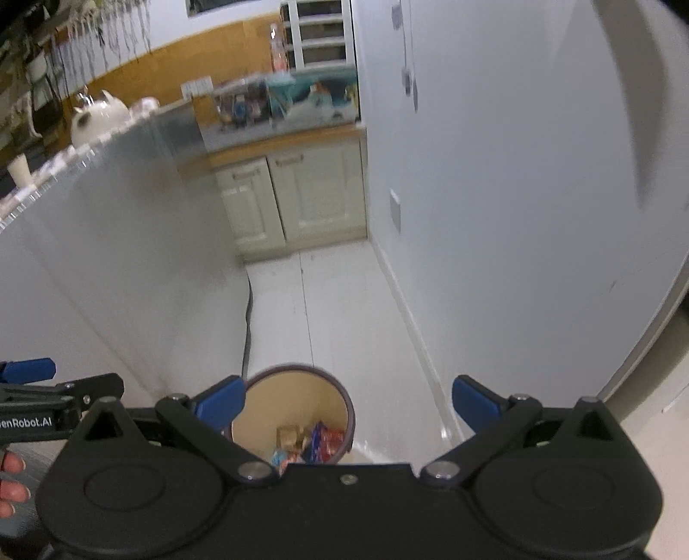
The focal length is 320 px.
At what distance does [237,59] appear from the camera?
119.2cm

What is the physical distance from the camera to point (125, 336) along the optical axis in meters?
0.411

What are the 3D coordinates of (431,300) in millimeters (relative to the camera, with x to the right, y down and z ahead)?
(194, 3, 765)

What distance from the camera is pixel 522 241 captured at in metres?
0.357

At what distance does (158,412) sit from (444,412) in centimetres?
79.3

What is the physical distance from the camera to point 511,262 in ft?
1.289

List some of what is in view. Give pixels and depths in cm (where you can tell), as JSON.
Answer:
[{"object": "dark cable", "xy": [248, 327]}, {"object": "bin", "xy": [349, 414], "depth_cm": 55.8}, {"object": "wrappers", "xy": [321, 440], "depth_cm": 70.6}, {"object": "white teapot", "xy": [97, 116]}, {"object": "worktop", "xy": [284, 139], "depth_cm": 102.7}]

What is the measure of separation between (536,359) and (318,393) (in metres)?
0.454

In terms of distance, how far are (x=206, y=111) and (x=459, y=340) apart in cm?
159.4

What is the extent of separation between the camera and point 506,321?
436 mm

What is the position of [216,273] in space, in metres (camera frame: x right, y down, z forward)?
(-0.395, -0.075, 0.875)

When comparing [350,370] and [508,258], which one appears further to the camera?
[350,370]

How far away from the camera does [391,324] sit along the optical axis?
104.4 centimetres

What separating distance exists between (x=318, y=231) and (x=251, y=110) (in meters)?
0.605

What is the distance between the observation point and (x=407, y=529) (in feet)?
0.135

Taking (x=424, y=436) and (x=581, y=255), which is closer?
(x=581, y=255)

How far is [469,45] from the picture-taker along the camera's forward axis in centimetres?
31.7

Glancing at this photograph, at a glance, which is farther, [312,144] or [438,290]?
[312,144]
